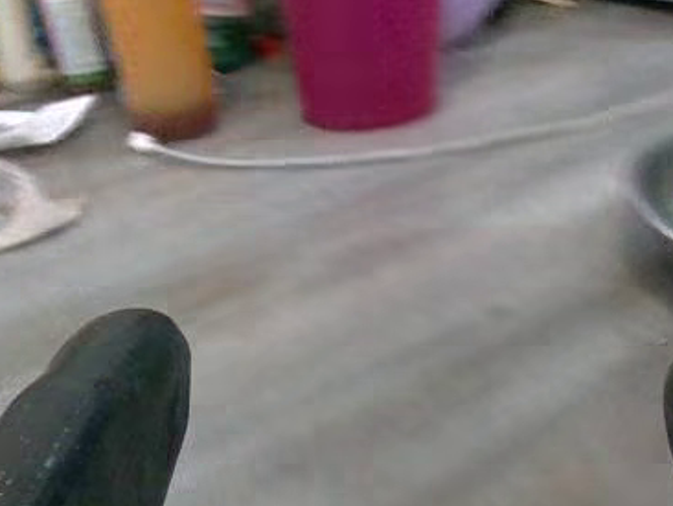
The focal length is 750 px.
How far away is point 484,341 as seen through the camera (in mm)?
232

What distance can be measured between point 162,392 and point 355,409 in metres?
0.127

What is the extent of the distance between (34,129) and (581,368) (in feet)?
1.146

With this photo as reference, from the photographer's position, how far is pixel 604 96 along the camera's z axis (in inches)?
16.80

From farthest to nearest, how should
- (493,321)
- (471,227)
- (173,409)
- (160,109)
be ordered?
(160,109) > (471,227) > (493,321) > (173,409)

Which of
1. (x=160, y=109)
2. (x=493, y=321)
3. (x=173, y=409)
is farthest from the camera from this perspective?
(x=160, y=109)

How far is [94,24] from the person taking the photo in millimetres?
513

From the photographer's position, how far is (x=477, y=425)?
7.87 inches

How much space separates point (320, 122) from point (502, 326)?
0.222 meters

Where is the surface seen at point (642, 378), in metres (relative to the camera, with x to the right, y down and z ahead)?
(0.089, 0.036, 0.209)

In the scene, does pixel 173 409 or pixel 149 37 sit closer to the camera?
pixel 173 409

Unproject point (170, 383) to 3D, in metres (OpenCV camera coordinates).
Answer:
(-0.021, 0.016, 0.093)

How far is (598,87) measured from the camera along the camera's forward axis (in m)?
0.440

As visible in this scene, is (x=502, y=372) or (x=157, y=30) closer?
(x=502, y=372)

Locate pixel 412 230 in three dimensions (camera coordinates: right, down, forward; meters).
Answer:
(0.031, -0.009, 0.306)

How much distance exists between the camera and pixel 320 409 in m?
0.212

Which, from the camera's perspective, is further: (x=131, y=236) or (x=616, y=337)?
(x=131, y=236)

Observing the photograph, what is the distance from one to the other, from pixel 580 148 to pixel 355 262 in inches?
5.75

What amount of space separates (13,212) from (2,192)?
0.043ft

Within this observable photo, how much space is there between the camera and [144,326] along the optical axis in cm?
9.1

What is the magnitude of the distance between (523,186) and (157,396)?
0.887 feet

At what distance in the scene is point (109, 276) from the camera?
29.9 centimetres

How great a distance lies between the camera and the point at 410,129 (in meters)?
0.412
